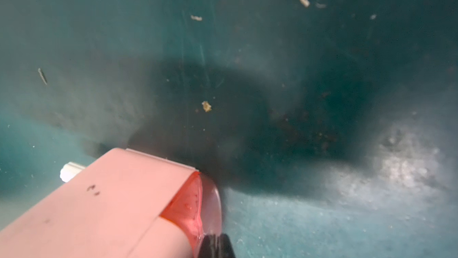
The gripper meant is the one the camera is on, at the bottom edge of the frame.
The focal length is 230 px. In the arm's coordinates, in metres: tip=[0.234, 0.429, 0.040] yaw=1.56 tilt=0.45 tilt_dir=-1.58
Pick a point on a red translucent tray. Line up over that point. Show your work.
Red translucent tray: at (192, 207)
Going straight down, the gripper lands at: (230, 206)
Offset right in the picture ≈ -0.012 m
Offset up in the picture ≈ 0.010 m
Picture right, in the arm's axes = (cos(yaw), sin(yaw)) = (cos(1.56), sin(1.56)) = (0.011, 1.000)
Picture up, in the arm's axes = (-sin(yaw), cos(yaw)) = (-1.000, 0.011)
Move = offset right * picture right + offset up * picture up = -0.012 * (0.011, 1.000) + 0.010 * (-1.000, 0.011) = (-0.010, -0.012) m
Goal = tip + move = (0.234, 0.429) + (-0.010, -0.012) = (0.224, 0.417) m
Distance to move = sqrt((-0.010)^2 + (-0.012)^2) = 0.016 m
Already lined up (within 0.02 m)? 0.016 < 0.02, so yes
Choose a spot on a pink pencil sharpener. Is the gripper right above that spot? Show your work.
Pink pencil sharpener: at (76, 238)
Going straight down, the gripper lands at: (230, 206)
Offset right in the picture ≈ -0.038 m
Offset up in the picture ≈ 0.019 m (measured in the arm's xy plane; from this camera angle, the point appears below the landing spot)
Picture right, in the arm's axes = (cos(yaw), sin(yaw)) = (cos(1.56), sin(1.56)) = (0.011, 1.000)
Picture up, in the arm's axes = (-sin(yaw), cos(yaw)) = (-1.000, 0.011)
Move = offset right * picture right + offset up * picture up = -0.038 * (0.011, 1.000) + 0.019 * (-1.000, 0.011) = (-0.019, -0.038) m
Goal = tip + move = (0.234, 0.429) + (-0.019, -0.038) = (0.215, 0.391) m
Distance to move = sqrt((-0.019)^2 + (-0.038)^2) = 0.042 m
Lined up (within 0.02 m)? 0.042 >= 0.02, so no
